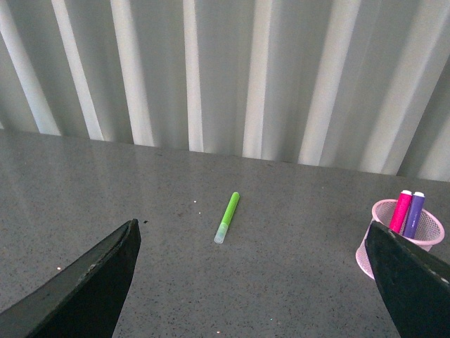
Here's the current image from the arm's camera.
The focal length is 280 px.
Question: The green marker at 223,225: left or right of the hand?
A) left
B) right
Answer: A

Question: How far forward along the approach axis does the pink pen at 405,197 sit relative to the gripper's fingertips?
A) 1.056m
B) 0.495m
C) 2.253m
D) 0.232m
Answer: D

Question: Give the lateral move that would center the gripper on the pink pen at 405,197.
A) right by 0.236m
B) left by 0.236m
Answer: A

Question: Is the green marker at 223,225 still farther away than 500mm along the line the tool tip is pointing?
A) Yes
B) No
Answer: B

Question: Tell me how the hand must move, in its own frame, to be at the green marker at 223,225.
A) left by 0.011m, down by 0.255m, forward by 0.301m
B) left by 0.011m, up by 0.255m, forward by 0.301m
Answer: A

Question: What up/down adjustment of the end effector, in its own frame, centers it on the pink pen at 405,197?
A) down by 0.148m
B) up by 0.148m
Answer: A

